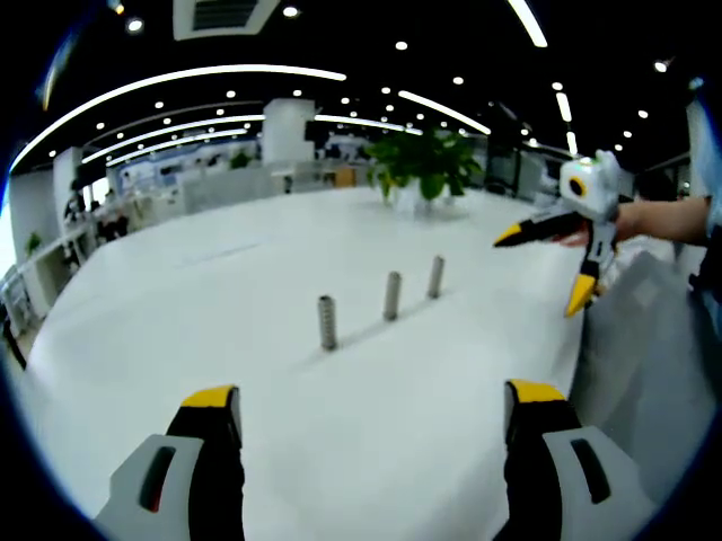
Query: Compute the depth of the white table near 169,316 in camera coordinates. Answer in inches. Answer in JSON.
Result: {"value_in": 10}
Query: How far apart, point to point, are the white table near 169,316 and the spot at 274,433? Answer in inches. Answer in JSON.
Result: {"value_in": 9}
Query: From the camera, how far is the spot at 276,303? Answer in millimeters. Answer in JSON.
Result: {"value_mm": 291}
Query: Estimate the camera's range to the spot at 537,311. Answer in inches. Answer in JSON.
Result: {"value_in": 11}
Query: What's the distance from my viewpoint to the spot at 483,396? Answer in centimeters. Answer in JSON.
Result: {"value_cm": 17}
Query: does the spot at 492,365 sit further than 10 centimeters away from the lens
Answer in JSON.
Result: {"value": true}
